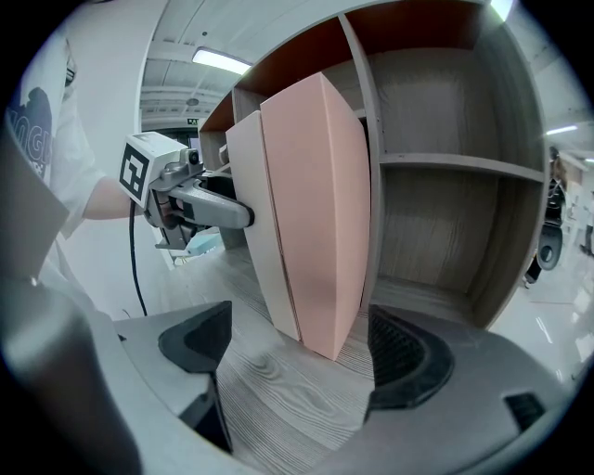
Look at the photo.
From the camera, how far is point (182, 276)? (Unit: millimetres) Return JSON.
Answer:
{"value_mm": 443}
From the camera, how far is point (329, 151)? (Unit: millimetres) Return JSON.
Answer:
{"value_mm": 81}
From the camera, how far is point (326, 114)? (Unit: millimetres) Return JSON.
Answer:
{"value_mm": 72}
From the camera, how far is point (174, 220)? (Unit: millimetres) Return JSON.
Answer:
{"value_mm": 140}
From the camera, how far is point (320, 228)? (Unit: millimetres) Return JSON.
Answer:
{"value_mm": 106}
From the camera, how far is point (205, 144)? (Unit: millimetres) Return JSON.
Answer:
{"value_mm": 466}
